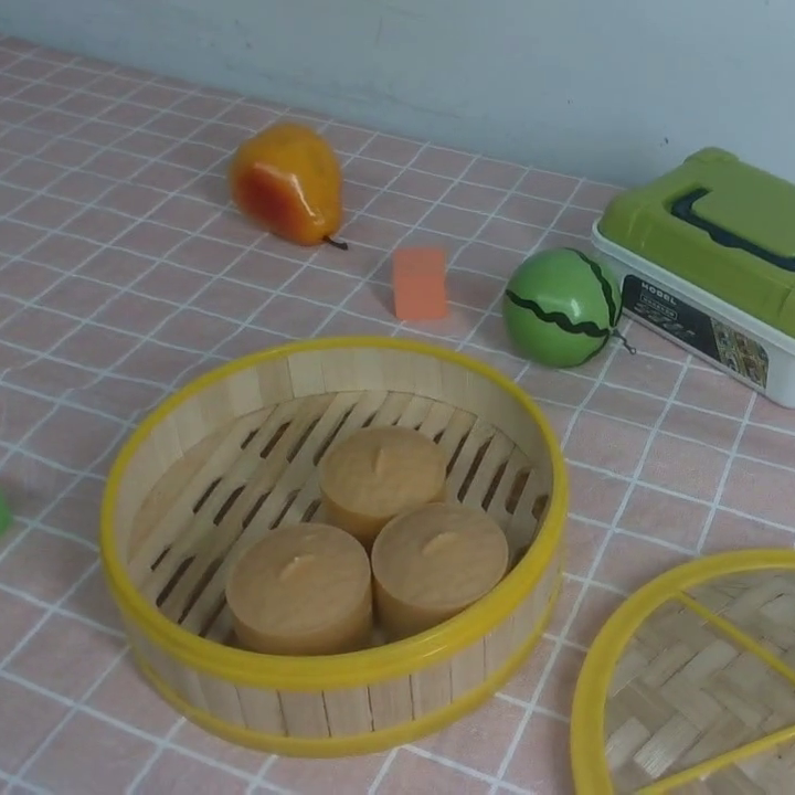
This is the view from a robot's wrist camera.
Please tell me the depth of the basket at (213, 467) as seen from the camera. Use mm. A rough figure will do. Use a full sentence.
The basket at (213, 467) sits 542mm from the camera.
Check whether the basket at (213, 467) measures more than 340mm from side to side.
No
